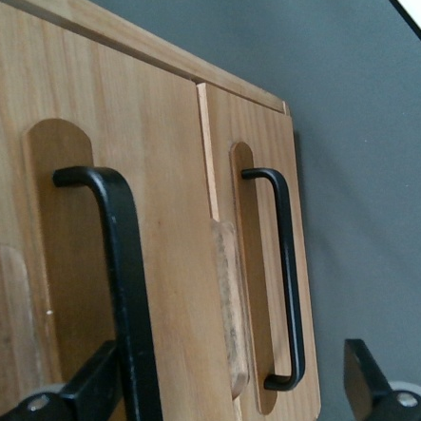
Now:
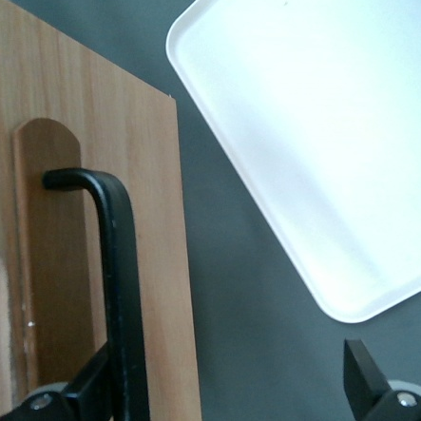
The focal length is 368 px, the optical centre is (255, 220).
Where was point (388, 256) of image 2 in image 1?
out of view
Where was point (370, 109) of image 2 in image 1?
out of view
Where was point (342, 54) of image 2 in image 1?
out of view
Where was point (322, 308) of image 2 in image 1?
out of view
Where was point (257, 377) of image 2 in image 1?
out of view
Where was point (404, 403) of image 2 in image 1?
on the gripper
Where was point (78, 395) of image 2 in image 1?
on the gripper
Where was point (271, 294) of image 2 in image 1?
out of view
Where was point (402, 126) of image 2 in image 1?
out of view
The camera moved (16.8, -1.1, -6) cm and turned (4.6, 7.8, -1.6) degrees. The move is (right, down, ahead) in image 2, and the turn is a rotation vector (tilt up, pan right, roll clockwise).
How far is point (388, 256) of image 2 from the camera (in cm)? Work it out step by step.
Match in image 1: out of view, so can't triangulate
Depth by eye ≈ 35.6 cm
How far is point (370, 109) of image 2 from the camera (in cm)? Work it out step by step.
Match in image 1: out of view, so can't triangulate
Depth by eye ≈ 35.9 cm
